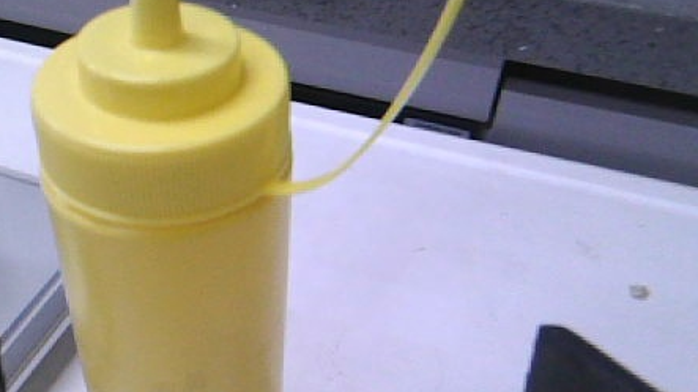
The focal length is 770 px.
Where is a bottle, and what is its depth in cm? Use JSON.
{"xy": [161, 106], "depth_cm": 16.4}
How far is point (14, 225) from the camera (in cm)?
33.2
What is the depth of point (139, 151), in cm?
16.0
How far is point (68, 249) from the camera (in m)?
0.185
